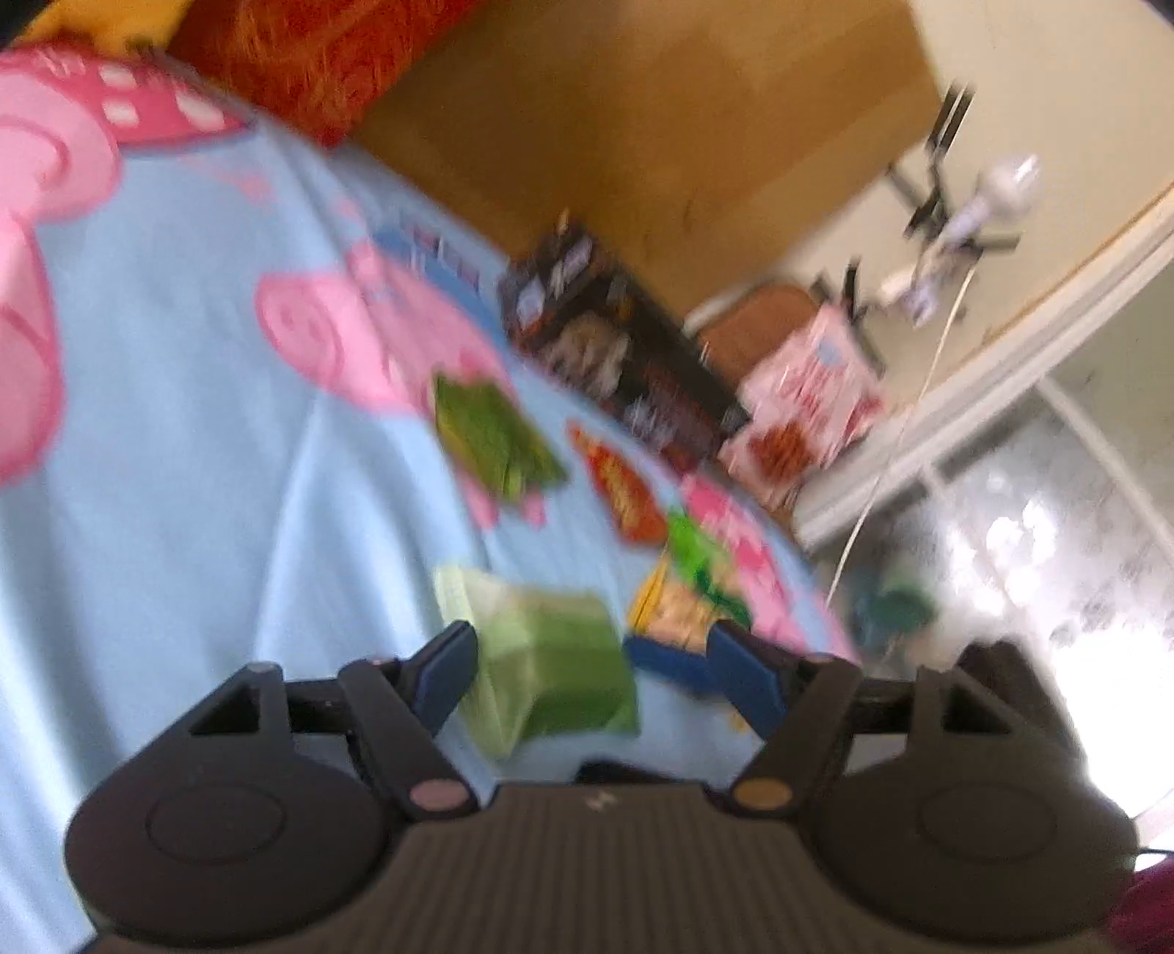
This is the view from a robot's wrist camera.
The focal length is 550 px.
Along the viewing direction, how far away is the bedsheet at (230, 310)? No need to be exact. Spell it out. One hundred fifty millimetres
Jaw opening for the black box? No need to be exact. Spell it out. Seventy-nine millimetres
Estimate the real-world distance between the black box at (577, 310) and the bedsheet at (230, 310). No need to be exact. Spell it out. Two hundred thirteen millimetres
